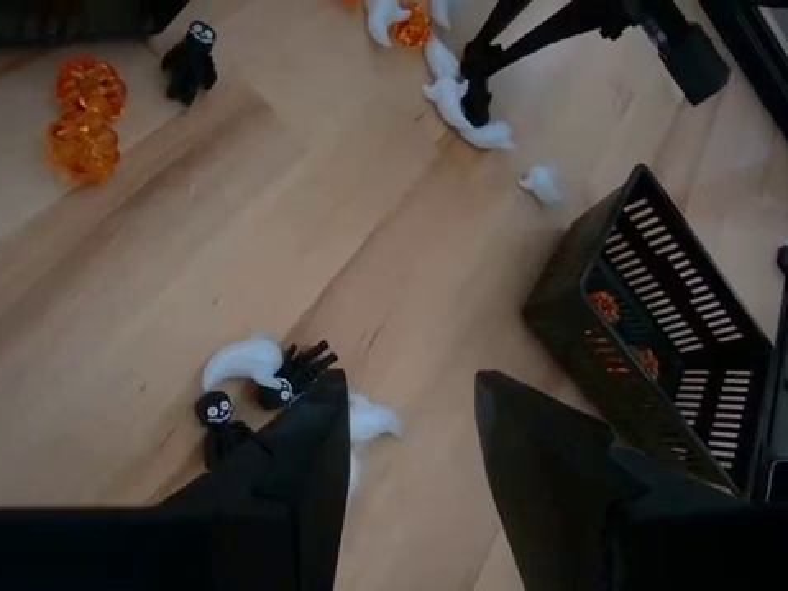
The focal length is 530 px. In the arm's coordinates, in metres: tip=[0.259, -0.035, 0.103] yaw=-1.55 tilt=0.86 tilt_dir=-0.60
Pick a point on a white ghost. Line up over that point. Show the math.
White ghost: pixel (247, 357)
Going straight down, the gripper lands at: (234, 429)
Error right in the picture ≈ 0.000 m
Error up in the picture ≈ 0.026 m
Picture right, in the arm's axes = (cos(yaw), sin(yaw)) = (cos(-1.55), sin(-1.55)) = (0.021, -1.000)
Picture up, in the arm's axes = (-sin(yaw), cos(yaw)) = (1.000, 0.021)
Move = error right × picture right + error up × picture up = 0.000 × (0.021, -1.000) + 0.026 × (1.000, 0.021) = (0.026, 0.001) m
Target = tip + move = (0.259, -0.035) + (0.026, 0.001) = (0.285, -0.034) m
Length of the move = √(0.026² + 0.001²) = 0.026 m
Already lined up (within 0.02 m)? 0.026 ≥ 0.02, so no
